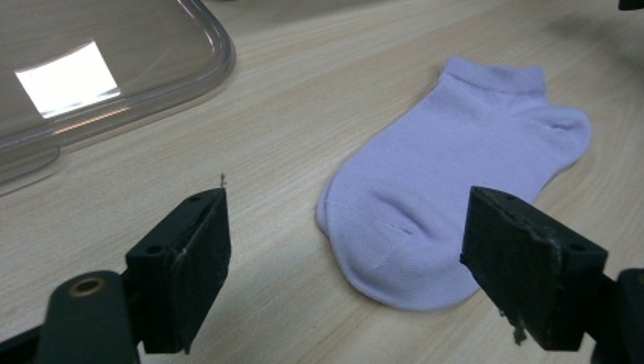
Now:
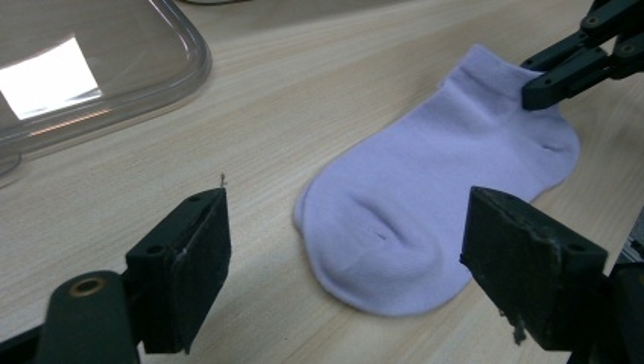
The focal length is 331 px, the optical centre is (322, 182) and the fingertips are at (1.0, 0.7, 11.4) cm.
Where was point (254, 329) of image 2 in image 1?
[283, 317]
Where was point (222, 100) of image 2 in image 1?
[247, 94]
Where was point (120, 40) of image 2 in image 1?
[146, 36]
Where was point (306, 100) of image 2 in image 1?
[328, 92]
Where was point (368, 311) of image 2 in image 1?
[393, 304]
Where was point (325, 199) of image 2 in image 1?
[346, 197]
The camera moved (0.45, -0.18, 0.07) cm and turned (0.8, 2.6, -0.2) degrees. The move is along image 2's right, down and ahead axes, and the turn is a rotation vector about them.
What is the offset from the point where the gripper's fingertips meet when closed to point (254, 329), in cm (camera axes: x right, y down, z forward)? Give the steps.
Match in image 1: (283, 317)
Lens distortion: small
Without the rotation = (283, 317) rotated by (-0.8, -2.6, 0.2) degrees = (267, 323)
Parallax in x = 267 - 254 = 13 px
Pixels from centre = 267 - 322 = -55 px
Depth = (focal length * move right - pixels from centre * move ahead) / parallax = (331 * 0.45 - (-55) * 0.07) / 13 = (148.95 - (-3.85)) / 13 = 152.8 / 13 = 11.8 cm
Right of the camera = (x - centre x) * depth / focal length = (254 - 322) * 11.8 / 331 = -2.4 cm
Down from the camera = (y - centre y) * depth / focal length = (329 - 182) * 11.8 / 331 = 5.2 cm
From the fingertips = (right, down, depth) - fingertips = (-2.4, 5.2, 11.8) - (1.0, 0.7, 11.4) = (-3.4, 4.5, 0.4) cm
Between the fingers? no
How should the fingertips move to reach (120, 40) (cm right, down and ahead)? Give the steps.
Match in image 1: (146, 36)
Lens distortion: small
Without the rotation = (146, 36) rotated by (-0.8, -2.6, 0.2) degrees = (128, 37)
Parallax in x = 128 - 120 = 8 px, too small to triangulate
Depth ~ 17.2 cm
Right of the camera ~ -10.6 cm
Down from the camera ~ -7.5 cm
From the fingertips = (right, down, depth) - fingertips = (-10.6, -7.5, 17.2) - (1.0, 0.7, 11.4) = (-11.6, -8.2, 5.8) cm
Between the fingers? no
